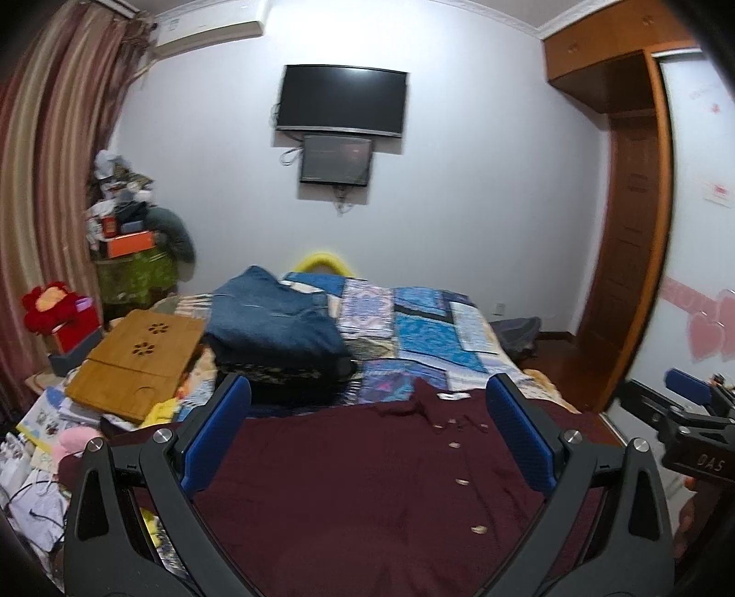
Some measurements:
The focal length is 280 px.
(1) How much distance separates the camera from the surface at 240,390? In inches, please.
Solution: Close to 4.0 in.
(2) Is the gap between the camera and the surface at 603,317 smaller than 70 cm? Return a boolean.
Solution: False
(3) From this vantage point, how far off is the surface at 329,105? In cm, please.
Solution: Estimated at 130.7 cm.
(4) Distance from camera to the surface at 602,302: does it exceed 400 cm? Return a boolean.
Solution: False
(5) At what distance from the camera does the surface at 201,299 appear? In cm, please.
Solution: Around 106.8 cm.
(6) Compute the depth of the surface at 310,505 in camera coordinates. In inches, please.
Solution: It's 9.8 in away.
